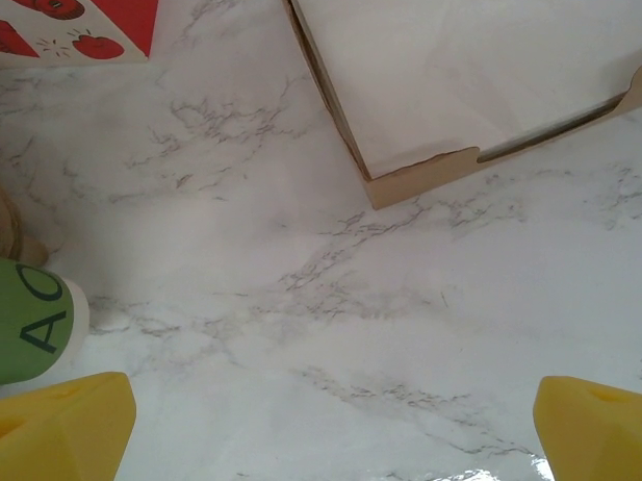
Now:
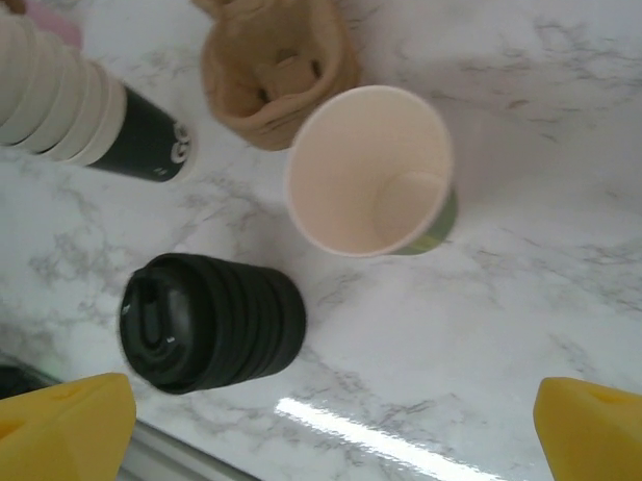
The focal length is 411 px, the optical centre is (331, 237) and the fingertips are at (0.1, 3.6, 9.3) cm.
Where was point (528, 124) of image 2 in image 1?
[198, 193]
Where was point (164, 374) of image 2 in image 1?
out of view
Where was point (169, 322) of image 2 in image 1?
out of view
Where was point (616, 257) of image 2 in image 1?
[307, 276]
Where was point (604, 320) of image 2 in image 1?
[321, 334]
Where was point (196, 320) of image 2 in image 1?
out of view
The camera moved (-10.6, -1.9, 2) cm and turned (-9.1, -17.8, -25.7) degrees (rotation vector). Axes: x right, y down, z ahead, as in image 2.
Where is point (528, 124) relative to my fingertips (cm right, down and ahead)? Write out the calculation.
Match in image 1: (198, 193)
Lens distortion: small
Without the rotation = (198, 193) rotated by (9.1, 17.8, 25.7) degrees = (370, 104)
Parallax in x = 370 - 528 = -158 px
Pixels from centre = 370 - 331 = 39 px
Depth = (focal length · move right - pixels from centre · move ahead) / parallax = (411 · (-10.6) - 39 · 2) / (-158) = (-4356.6 - 78) / (-158) = -4434.6 / (-158) = 28.1 cm
Right of the camera ≈ 13.6 cm
Down from the camera ≈ -7.8 cm
From the fingertips = (right, down, depth) - fingertips = (13.6, -7.8, 28.1) - (0.1, 3.6, 9.3) = (13.5, -11.4, 18.8) cm
If I closed now, would that point be between the fingertips? no
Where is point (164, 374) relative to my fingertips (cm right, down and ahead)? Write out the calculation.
Match in image 1: out of view, so can't triangulate
Depth by eye ≈ 24.1 cm
Right of the camera = (x - centre x) · depth / focal length = (164 - 331) · 24.1 / 411 = -9.8 cm
Down from the camera = (y - centre y) · depth / focal length = (374 - 237) · 24.1 / 411 = 8.0 cm
From the fingertips = (right, down, depth) - fingertips = (-9.8, 8.0, 24.1) - (0.1, 3.6, 9.3) = (-9.9, 4.4, 14.8) cm
If I closed now, would that point be between the fingertips? no
